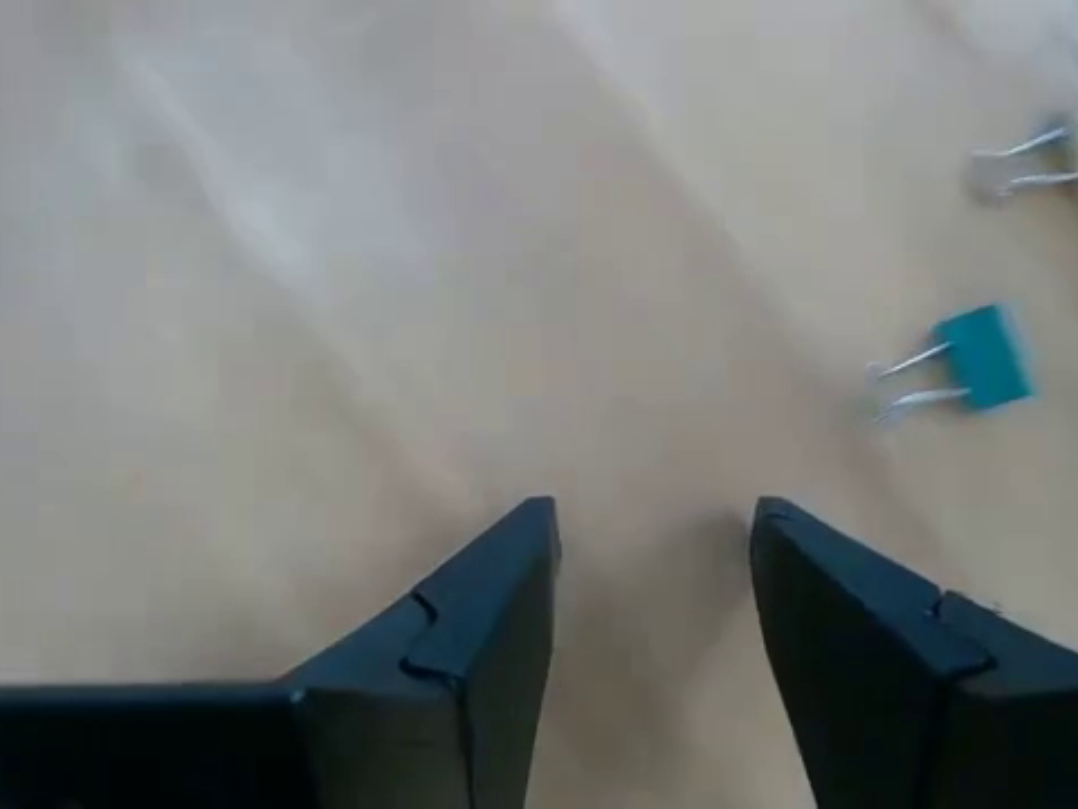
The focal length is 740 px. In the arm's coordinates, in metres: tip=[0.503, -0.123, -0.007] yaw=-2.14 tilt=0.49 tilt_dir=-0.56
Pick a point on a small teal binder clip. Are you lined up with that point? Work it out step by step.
Small teal binder clip: at (971, 360)
Where the gripper would land: (662, 532)
Gap right in the image ≈ 0.045 m
Gap up in the image ≈ 0.025 m
Image right, in the arm's axes = (cos(yaw), sin(yaw)) = (cos(-2.14), sin(-2.14)) = (-0.539, -0.842)
Image up, in the arm's axes = (-sin(yaw), cos(yaw)) = (0.842, -0.539)
Move = gap right * image right + gap up * image up = 0.045 * (-0.539, -0.842) + 0.025 * (0.842, -0.539) = (-0.003, -0.051) m
Target = tip + move = (0.503, -0.123) + (-0.003, -0.051) = (0.500, -0.174) m
Length of the move = sqrt((-0.003)^2 + (-0.051)^2) = 0.051 m
Lined up (within 0.02 m)? 0.051 >= 0.02, so no
